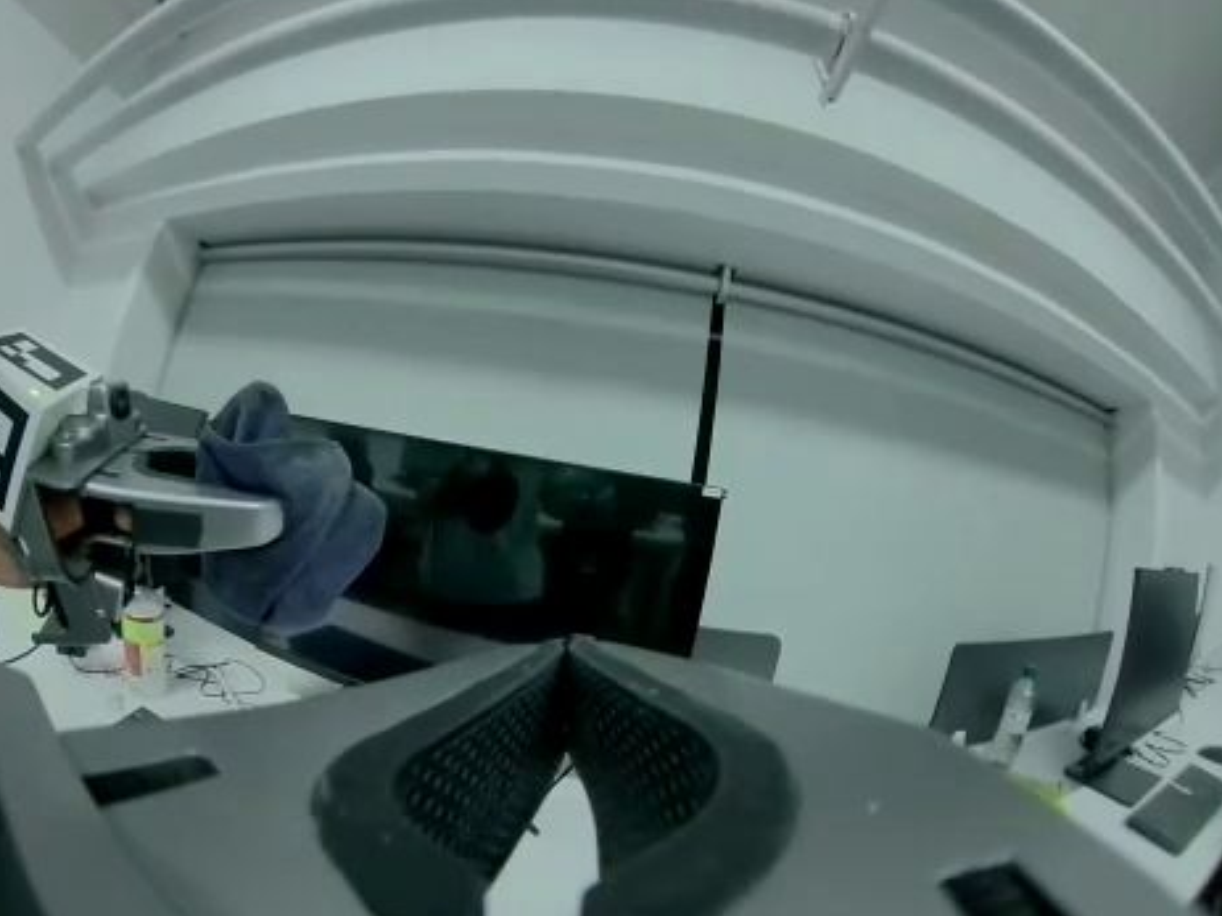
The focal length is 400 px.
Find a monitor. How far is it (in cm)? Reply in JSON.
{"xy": [521, 539], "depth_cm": 46.5}
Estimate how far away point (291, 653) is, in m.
0.483
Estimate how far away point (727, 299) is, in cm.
93.0
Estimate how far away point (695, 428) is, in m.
0.902
